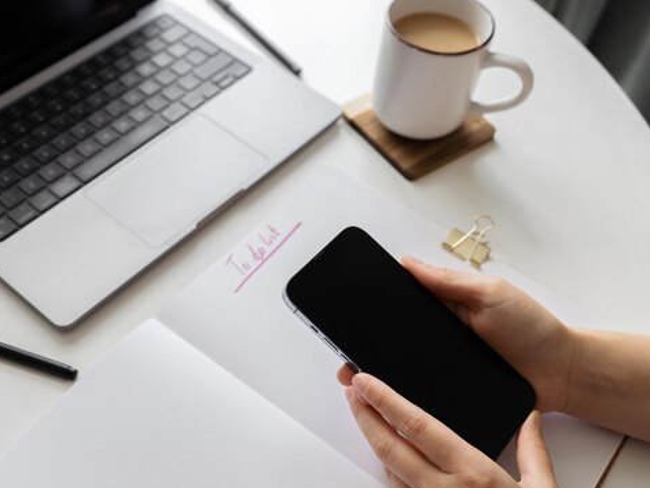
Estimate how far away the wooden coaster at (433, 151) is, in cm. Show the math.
Endpoints: (343, 113), (493, 140)
True size ≈ 15.6 cm
Size in the image = √((493 − 343)² + (140 − 113)²) = 152 px
Focal length ≈ 690 px
Distance = focal length × true size ÷ size in the image = 690 × 15.6 ÷ 152 = 70.8 cm
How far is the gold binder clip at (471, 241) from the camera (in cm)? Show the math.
Endpoints: (477, 214), (477, 268)
True size ≈ 4.8 cm
Size in the image = 268 − 214 = 54 px
Distance = focal length × true size ÷ size in the image = 690 × 4.8 ÷ 54 = 61.3 cm
